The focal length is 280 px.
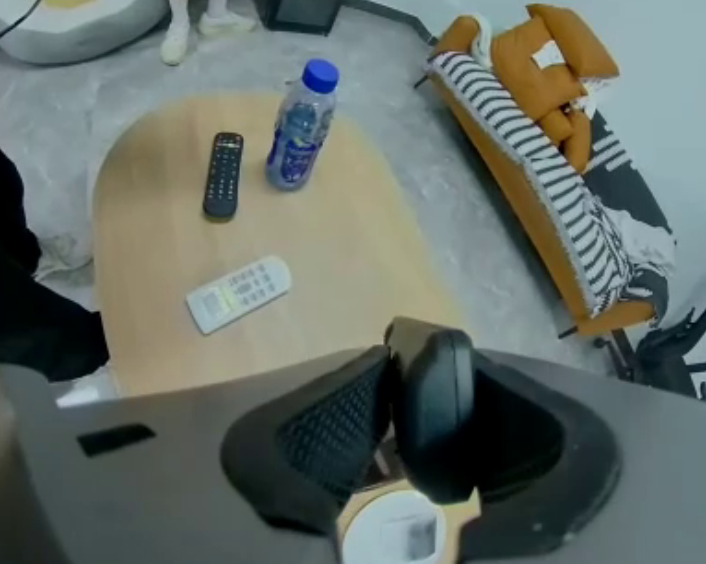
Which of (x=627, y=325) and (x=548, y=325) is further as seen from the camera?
(x=548, y=325)

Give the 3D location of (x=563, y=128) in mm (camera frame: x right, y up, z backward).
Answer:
(1048, 743, -994)

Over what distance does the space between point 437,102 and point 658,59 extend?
1.341m

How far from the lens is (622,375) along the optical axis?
4.214 feet

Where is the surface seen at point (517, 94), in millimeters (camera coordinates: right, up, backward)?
(803, 922, -1019)

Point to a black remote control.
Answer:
[434,411]

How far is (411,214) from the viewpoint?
0.506 meters

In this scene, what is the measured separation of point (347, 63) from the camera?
122.6 cm

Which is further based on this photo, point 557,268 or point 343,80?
point 343,80

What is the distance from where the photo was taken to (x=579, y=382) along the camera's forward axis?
0.064 meters

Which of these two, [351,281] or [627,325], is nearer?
[351,281]

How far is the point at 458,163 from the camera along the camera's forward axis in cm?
130.6

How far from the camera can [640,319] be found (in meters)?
0.770

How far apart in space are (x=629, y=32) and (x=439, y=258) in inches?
65.14

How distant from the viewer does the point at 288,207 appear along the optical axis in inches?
16.75

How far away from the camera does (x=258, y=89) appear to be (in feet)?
3.244

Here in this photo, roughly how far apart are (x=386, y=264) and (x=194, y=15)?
1588 millimetres

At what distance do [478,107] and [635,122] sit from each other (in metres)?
0.947
